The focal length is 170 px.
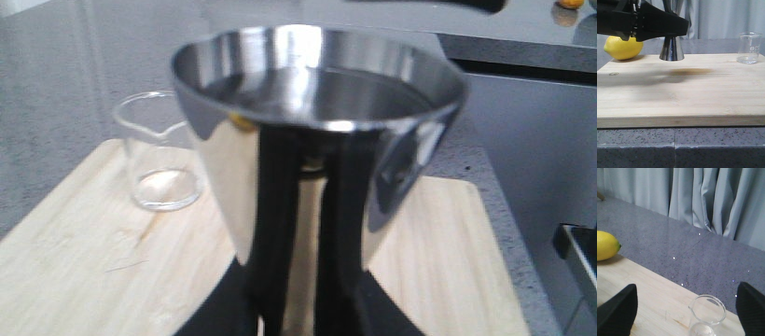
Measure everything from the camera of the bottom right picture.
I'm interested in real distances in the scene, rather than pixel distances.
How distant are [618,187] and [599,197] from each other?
0.312 ft

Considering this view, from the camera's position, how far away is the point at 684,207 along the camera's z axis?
0.65 m

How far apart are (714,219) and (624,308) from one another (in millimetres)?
552

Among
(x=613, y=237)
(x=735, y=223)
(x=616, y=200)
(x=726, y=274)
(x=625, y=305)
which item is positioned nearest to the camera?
(x=625, y=305)

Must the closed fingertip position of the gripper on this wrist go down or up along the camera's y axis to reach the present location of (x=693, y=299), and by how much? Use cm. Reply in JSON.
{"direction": "down", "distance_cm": 6.0}

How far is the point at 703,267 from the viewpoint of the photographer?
1.459ft

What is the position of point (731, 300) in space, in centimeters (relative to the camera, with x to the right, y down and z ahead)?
(10.5, 10.2, 35.8)

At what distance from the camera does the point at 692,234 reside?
603 millimetres

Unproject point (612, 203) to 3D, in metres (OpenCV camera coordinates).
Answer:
(-0.303, -0.213, 0.774)

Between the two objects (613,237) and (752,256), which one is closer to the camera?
(613,237)

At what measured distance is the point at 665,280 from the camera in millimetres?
361

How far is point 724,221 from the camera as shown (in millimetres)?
595

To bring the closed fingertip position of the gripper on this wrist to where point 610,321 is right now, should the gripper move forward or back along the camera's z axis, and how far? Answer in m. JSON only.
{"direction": "back", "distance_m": 0.040}

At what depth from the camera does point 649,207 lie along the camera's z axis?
2.504ft

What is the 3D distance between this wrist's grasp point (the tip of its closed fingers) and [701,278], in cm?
29.6

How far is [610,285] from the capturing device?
0.34 m

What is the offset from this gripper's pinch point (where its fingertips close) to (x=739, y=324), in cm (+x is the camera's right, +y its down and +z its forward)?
(9.1, 9.2, 17.0)

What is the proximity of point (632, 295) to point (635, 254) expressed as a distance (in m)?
0.37

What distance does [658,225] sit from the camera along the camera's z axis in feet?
2.10

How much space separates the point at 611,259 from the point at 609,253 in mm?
31

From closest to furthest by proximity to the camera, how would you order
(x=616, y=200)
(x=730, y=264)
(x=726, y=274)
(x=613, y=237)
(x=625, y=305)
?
(x=625, y=305), (x=613, y=237), (x=726, y=274), (x=730, y=264), (x=616, y=200)

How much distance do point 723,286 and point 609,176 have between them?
0.73 m

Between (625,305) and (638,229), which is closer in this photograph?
(625,305)

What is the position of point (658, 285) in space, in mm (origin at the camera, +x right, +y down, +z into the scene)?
(-46, 68, 348)

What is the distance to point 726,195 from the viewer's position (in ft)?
1.76

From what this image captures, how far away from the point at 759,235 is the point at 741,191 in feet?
0.52

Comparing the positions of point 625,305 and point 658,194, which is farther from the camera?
point 658,194
